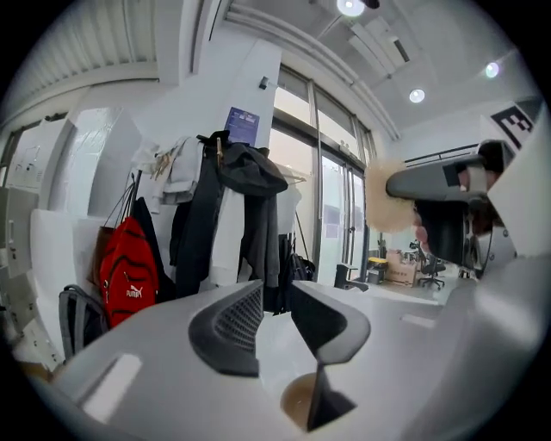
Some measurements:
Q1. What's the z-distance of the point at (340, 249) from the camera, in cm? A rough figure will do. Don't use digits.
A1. two hundred fifteen centimetres

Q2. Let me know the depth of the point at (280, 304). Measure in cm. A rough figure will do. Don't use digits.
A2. seventy-four centimetres

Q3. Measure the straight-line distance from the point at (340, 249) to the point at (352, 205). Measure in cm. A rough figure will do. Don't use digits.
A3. ninety-two centimetres

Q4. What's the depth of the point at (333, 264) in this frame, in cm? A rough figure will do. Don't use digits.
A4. two hundred four centimetres

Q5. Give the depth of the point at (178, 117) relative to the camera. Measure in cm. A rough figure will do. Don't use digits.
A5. eighty centimetres

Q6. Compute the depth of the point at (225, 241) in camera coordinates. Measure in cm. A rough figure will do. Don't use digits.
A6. fifty-four centimetres

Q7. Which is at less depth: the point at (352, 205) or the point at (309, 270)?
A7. the point at (309, 270)

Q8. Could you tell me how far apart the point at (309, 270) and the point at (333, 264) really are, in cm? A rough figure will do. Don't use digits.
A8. one hundred forty centimetres

